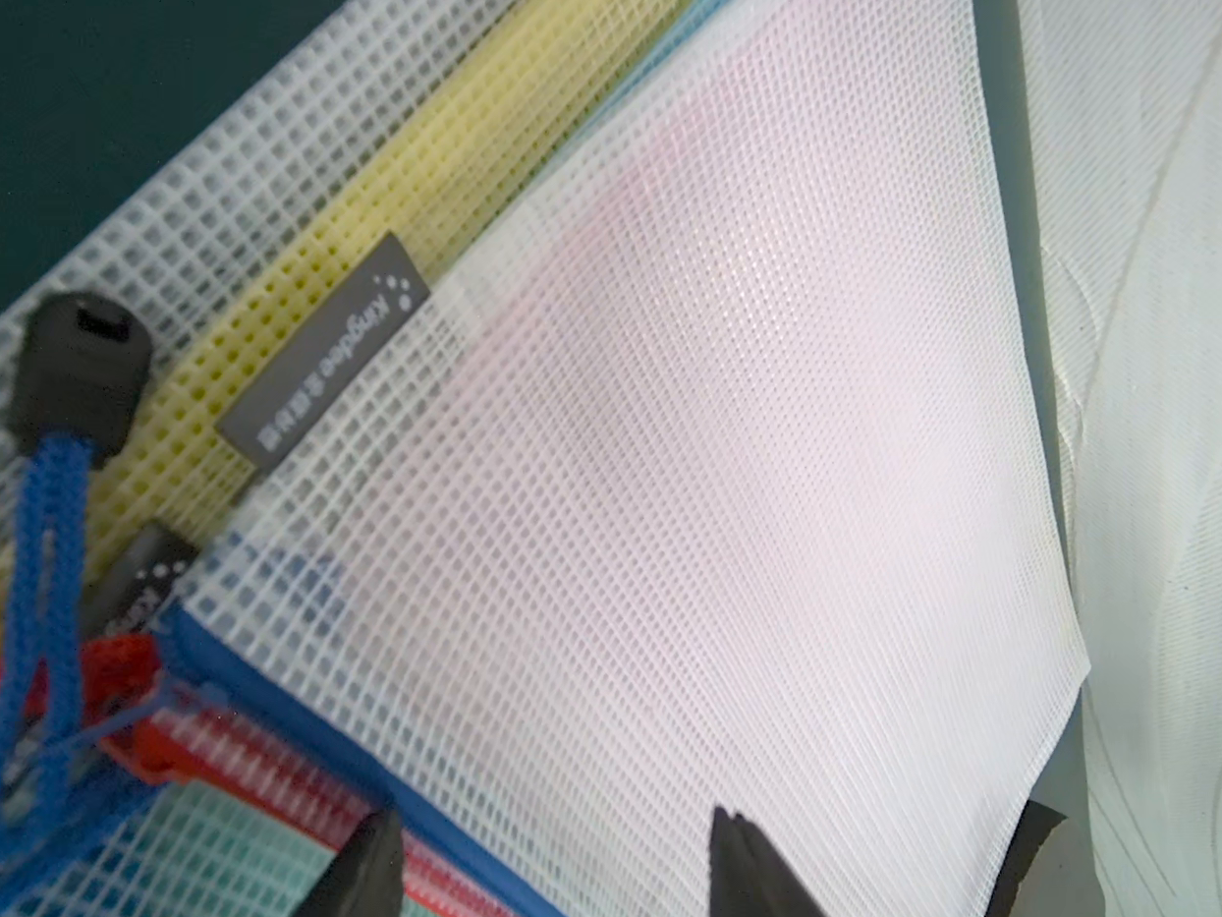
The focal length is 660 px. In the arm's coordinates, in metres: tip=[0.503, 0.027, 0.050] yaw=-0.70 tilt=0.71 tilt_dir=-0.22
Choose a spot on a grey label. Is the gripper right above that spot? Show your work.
Grey label: at (379, 294)
Where the gripper would land: (461, 761)
Error right in the picture ≈ -0.014 m
Error up in the picture ≈ 0.076 m
Picture right, in the arm's axes = (cos(yaw), sin(yaw)) = (cos(-0.70), sin(-0.70)) = (0.765, -0.644)
Picture up, in the arm's axes = (-sin(yaw), cos(yaw)) = (0.644, 0.765)
Move = error right · picture right + error up · picture up = -0.014 · (0.765, -0.644) + 0.076 · (0.644, 0.765) = (0.038, 0.067) m
New position = tip + move = (0.503, 0.027) + (0.038, 0.067) = (0.541, 0.094) m
Length of the move = √(0.038² + 0.067²) = 0.077 m
Lined up (within 0.02 m)? 0.077 ≥ 0.02, so no
